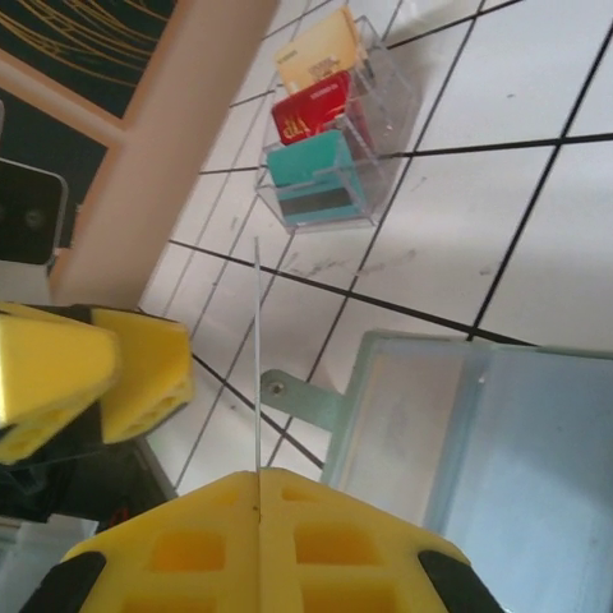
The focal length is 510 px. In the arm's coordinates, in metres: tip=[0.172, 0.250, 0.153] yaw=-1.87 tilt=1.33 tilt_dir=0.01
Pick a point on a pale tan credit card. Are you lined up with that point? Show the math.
Pale tan credit card: pixel (321, 51)
Going straight down, the gripper lands at: (607, 596)
Offset right in the picture: about -0.011 m
Offset up in the picture: about 0.330 m
Picture right, in the arm's axes = (cos(yaw), sin(yaw)) = (cos(-1.87), sin(-1.87)) = (-0.295, -0.956)
Picture up, in the arm's axes = (-sin(yaw), cos(yaw)) = (0.956, -0.295)
Move = offset right * picture right + offset up * picture up = -0.011 * (-0.295, -0.956) + 0.330 * (0.956, -0.295) = (0.319, -0.087) m
Goal = tip + move = (0.172, 0.250) + (0.319, -0.087) = (0.491, 0.163) m
Distance to move = sqrt(0.319^2 + (-0.087)^2) = 0.331 m
Lined up (within 0.02 m)? 0.331 >= 0.02, so no
